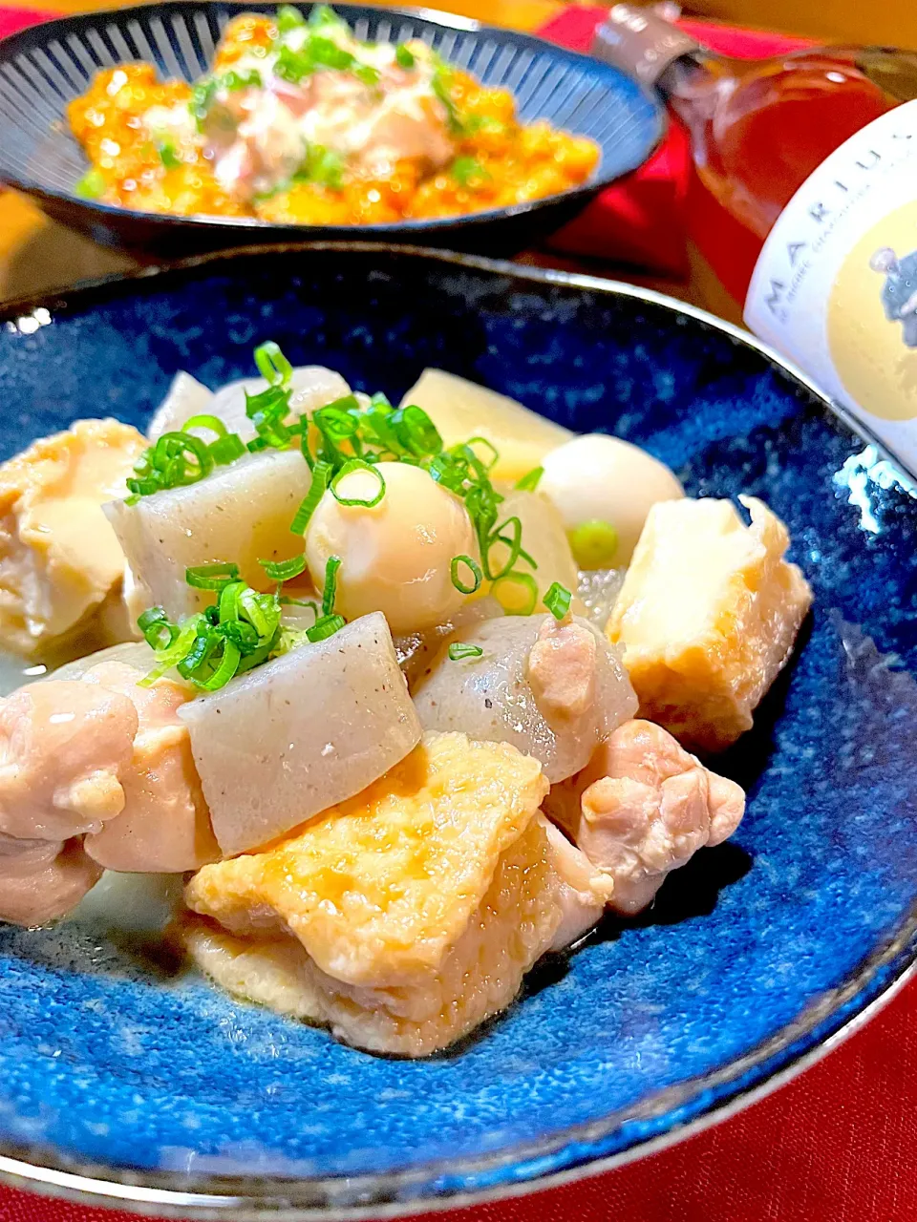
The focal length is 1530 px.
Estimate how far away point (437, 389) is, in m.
0.293
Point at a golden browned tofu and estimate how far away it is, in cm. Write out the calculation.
Position in the image: (395, 903)
Opposite edges: (219, 980), (542, 833)
Size in the image = sqrt((542 - 219)^2 + (980 - 833)^2) = 355 px
True size: about 4.6 cm
Distance = focal length * true size / size in the image = 1530 * 4.6 / 355 = 19.8 cm
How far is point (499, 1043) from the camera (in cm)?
19.7
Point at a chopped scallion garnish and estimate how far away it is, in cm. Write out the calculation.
Position in the image: (312, 496)
Opposite edges: (296, 533), (326, 462)
Size in the image = sqrt((326 - 296)^2 + (533 - 462)^2) = 77 px
True size: about 1.1 cm
Distance = focal length * true size / size in the image = 1530 * 1.1 / 77 = 21.9 cm
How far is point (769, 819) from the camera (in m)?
0.227
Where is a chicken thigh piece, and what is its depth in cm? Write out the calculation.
Position in the image: (154, 786)
Opposite edges: (142, 671), (164, 872)
Size in the image = sqrt((164 - 142)^2 + (872 - 671)^2) = 202 px
True size: about 2.7 cm
Distance = focal length * true size / size in the image = 1530 * 2.7 / 202 = 20.5 cm
